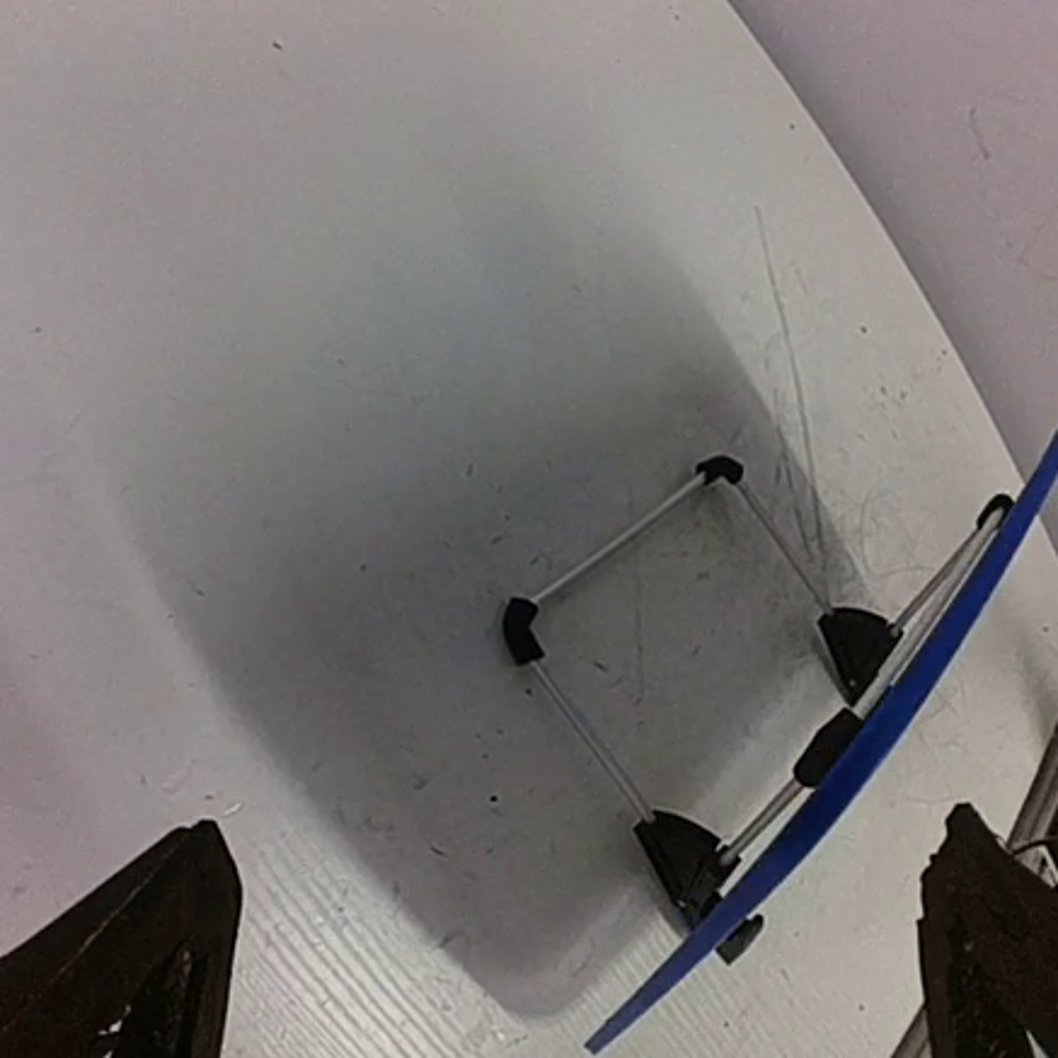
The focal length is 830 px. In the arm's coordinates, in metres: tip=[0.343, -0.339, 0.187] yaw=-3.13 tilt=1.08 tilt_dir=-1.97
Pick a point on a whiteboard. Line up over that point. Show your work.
Whiteboard: pixel (967, 601)
Spot straight below the gripper: (240, 854)
Error right in the image ≈ 0.079 m
Error up in the image ≈ 0.046 m
Image right, in the arm's axes = (cos(yaw), sin(yaw)) = (cos(-3.13), sin(-3.13)) = (-1.000, -0.012)
Image up, in the arm's axes = (-sin(yaw), cos(yaw)) = (0.012, -1.000)
Move = error right · image right + error up · image up = 0.079 · (-1.000, -0.012) + 0.046 · (0.012, -1.000) = (-0.078, -0.047) m
Target = tip + move = (0.343, -0.339) + (-0.078, -0.047) = (0.265, -0.386) m
Distance to move = √((-0.078)² + (-0.047)²) = 0.091 m
Lined up before moving (within 0.02 m)? 0.091 ≥ 0.02, so no
